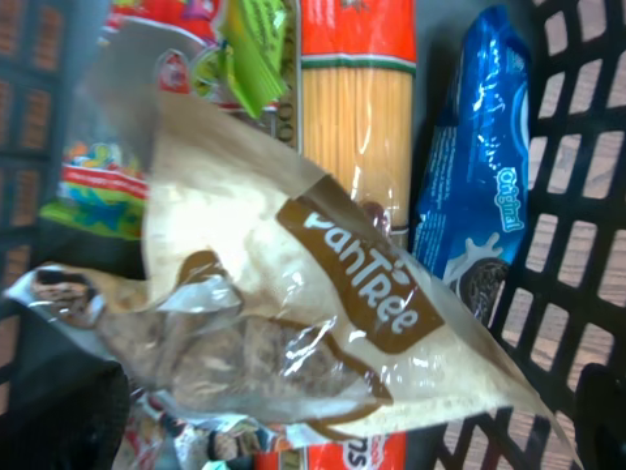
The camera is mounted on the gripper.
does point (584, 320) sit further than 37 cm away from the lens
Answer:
No.
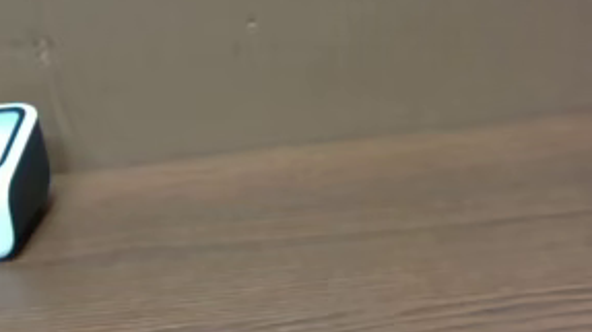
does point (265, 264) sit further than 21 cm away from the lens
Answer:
Yes.
